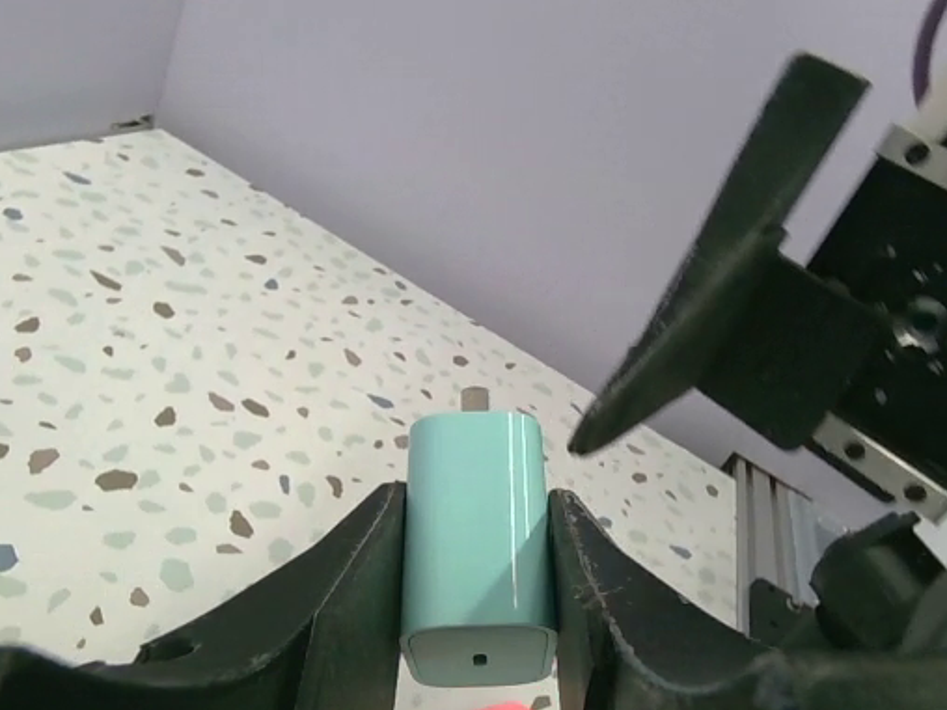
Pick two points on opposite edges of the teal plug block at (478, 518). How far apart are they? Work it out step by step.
Actual size ≈ 5.2 cm
Edge pixels: (478, 412), (478, 684)
Apparent size = 684 - 412 = 272 px
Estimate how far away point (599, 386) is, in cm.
78.9
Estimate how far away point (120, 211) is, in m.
0.604
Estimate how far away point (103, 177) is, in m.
0.632
